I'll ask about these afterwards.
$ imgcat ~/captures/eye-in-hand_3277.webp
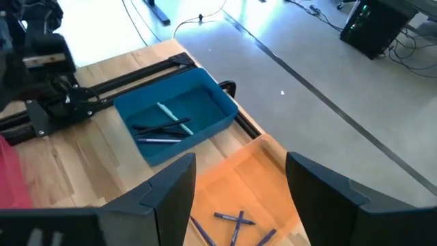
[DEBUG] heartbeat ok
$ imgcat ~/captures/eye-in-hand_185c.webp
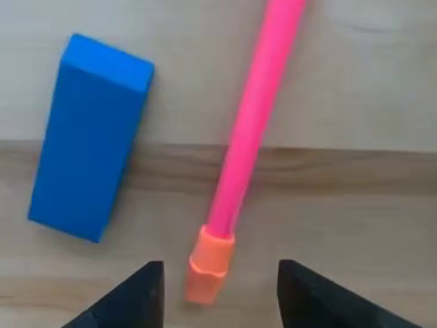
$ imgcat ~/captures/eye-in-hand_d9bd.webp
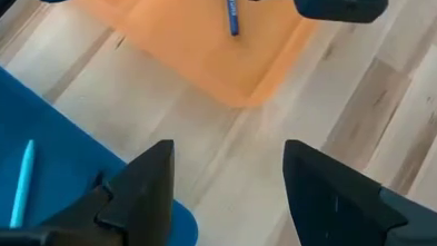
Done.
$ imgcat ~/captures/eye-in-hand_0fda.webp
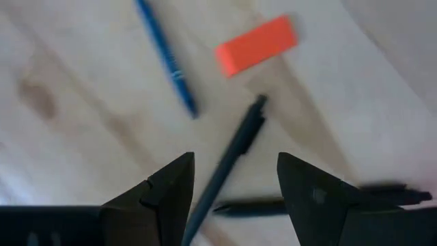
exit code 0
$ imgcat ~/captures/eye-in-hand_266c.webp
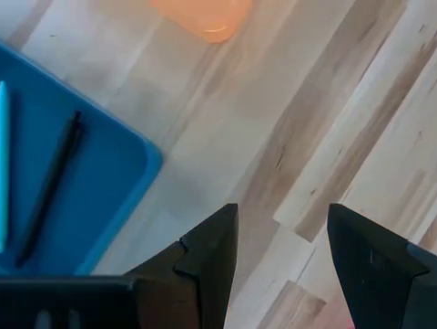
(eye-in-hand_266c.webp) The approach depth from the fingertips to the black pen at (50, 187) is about 13.8 cm.
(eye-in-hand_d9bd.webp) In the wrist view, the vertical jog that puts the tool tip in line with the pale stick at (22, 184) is 11.6 cm down.
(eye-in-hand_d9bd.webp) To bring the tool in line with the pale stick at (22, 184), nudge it left.
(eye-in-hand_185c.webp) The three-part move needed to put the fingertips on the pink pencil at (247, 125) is 0.3 cm right, 4.3 cm up and 0.4 cm back.
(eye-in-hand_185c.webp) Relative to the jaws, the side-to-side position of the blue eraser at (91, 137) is 3.5 cm left.
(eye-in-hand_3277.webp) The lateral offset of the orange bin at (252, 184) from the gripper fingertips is 5.8 cm right.
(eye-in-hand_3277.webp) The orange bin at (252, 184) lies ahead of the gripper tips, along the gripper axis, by 33.8 cm.
